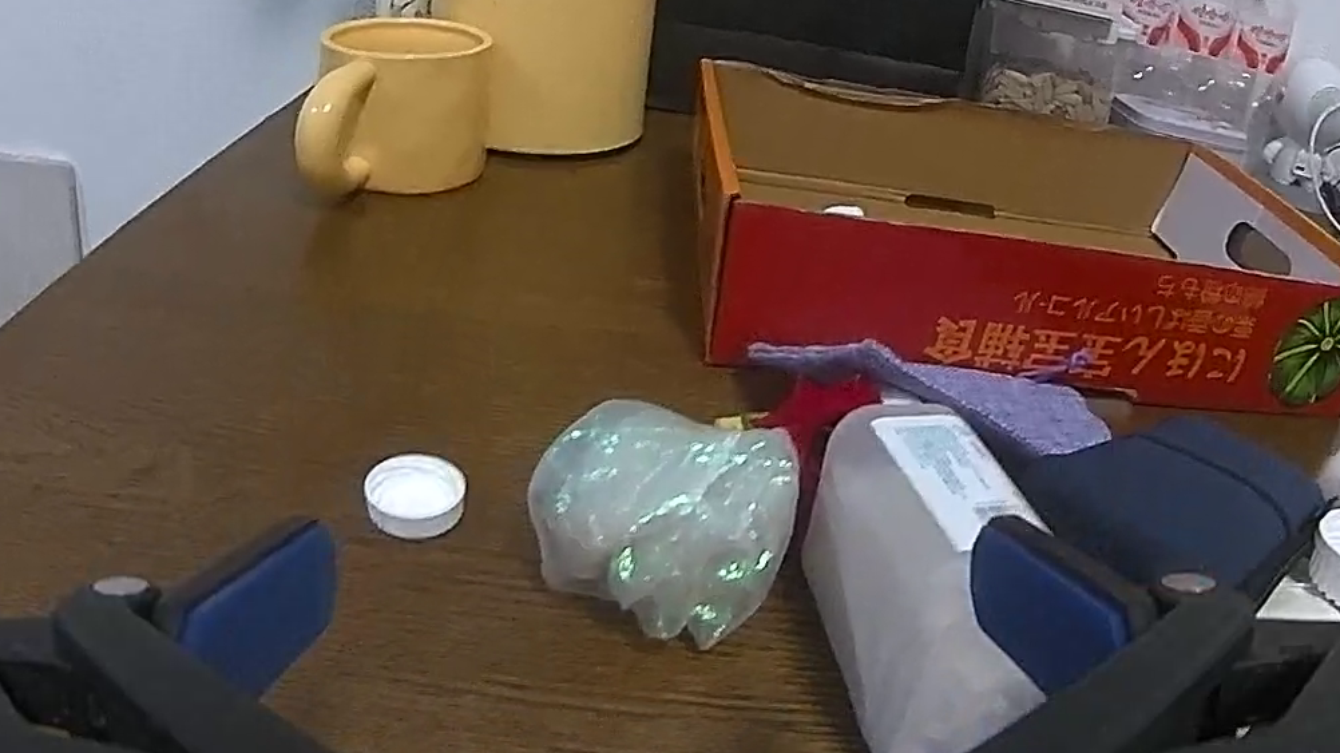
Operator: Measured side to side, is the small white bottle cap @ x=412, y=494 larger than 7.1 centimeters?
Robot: no
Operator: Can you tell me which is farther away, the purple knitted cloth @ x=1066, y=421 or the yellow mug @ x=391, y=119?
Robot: the yellow mug
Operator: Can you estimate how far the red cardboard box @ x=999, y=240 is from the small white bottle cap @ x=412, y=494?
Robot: around 229 millimeters
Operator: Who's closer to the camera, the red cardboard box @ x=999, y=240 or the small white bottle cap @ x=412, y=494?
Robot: the small white bottle cap
